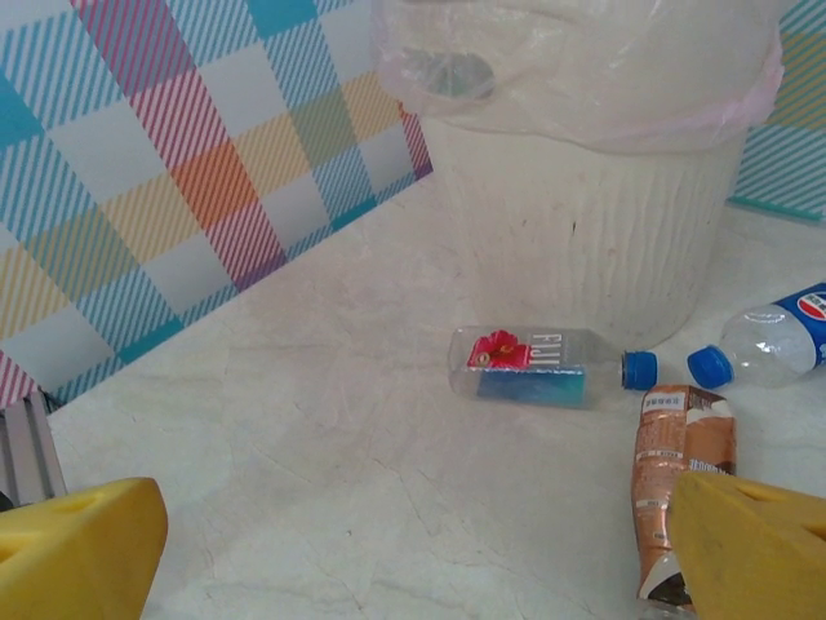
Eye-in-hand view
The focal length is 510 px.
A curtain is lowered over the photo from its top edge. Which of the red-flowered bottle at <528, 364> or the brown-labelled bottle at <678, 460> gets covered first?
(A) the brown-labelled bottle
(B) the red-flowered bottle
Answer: B
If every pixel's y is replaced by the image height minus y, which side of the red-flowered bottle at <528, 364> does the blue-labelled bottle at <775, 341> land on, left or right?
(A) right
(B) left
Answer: A
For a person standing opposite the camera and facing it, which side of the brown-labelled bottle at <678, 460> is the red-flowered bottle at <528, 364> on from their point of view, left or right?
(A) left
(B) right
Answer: B
